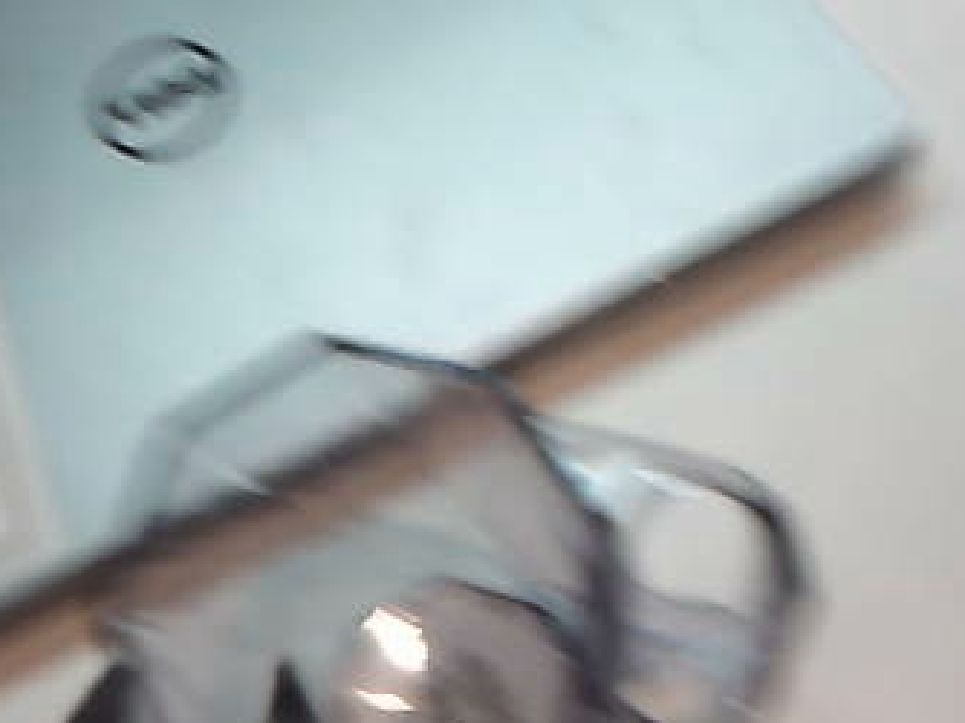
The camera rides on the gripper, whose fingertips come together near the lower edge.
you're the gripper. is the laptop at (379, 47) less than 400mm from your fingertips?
yes

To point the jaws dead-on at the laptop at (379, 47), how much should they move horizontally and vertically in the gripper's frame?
right 20mm, down 61mm

